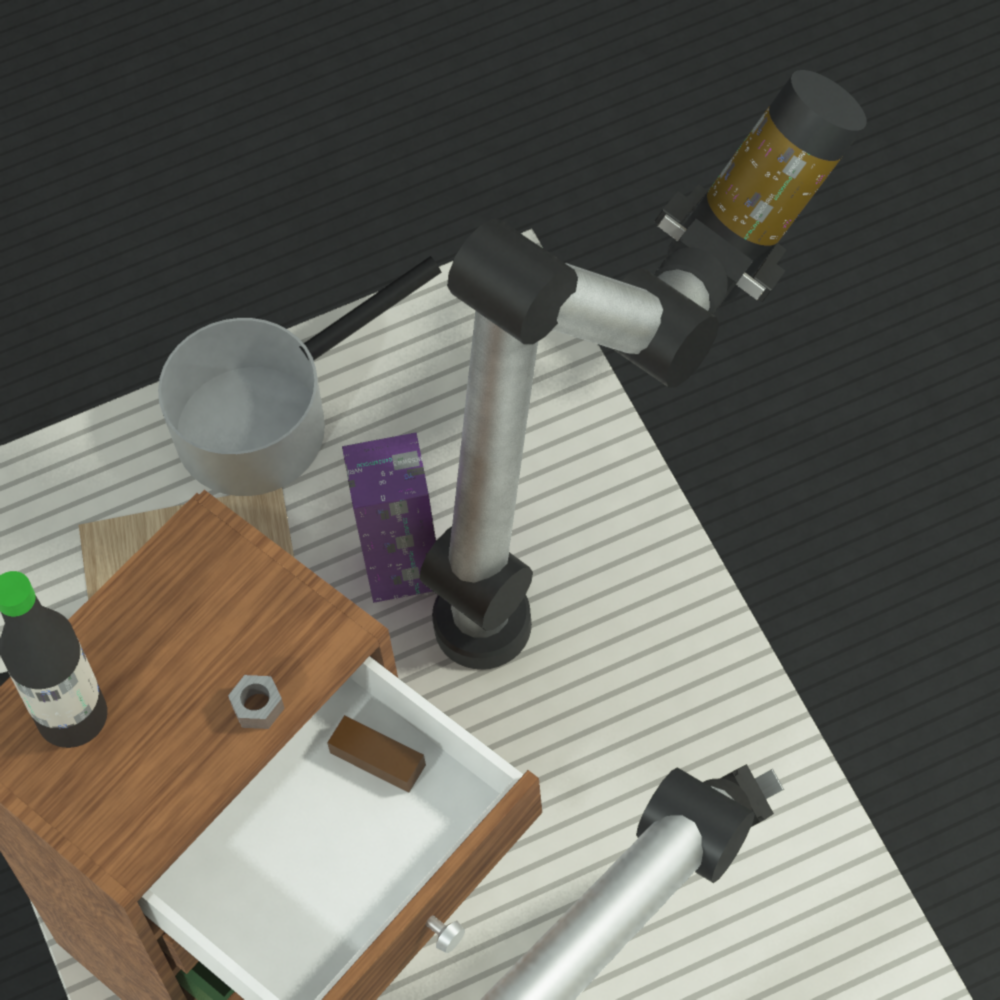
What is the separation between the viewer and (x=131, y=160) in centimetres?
407.5

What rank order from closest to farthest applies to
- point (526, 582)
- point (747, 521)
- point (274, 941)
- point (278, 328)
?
point (274, 941)
point (526, 582)
point (278, 328)
point (747, 521)

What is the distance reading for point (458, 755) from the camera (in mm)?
2189

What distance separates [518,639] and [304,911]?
0.573 metres

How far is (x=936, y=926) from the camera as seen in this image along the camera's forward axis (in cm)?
339.7

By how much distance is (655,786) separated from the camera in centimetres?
259.9

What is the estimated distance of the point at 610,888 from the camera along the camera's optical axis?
6.823 ft

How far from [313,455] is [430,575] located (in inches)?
11.12

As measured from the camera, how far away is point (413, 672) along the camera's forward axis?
2.674m

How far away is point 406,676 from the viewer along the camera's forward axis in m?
2.673

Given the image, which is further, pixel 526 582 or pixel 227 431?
pixel 227 431

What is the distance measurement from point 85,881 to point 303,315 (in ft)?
6.267

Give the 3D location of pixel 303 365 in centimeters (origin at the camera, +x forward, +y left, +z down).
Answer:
(280.1, 21.3, -14.6)

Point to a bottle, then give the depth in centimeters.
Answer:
(48, 666), 200.6 centimeters

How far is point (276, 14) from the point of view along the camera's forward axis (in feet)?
13.790

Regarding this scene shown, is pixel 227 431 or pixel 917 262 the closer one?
pixel 227 431

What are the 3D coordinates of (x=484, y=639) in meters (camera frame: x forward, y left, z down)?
(2.649, 0.016, 0.143)

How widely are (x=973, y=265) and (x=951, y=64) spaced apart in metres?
0.383
